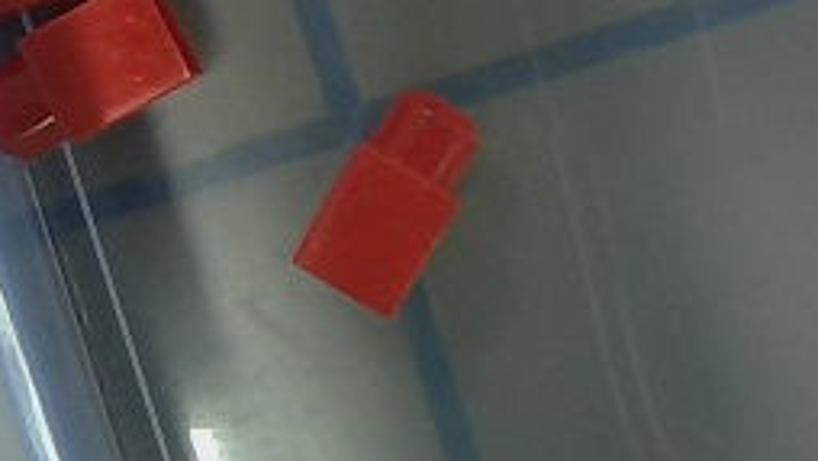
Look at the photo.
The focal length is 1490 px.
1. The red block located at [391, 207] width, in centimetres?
About 3.0 centimeters.
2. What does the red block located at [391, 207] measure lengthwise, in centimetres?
About 5.6 centimeters.
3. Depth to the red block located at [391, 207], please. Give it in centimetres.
About 38.9 centimeters.
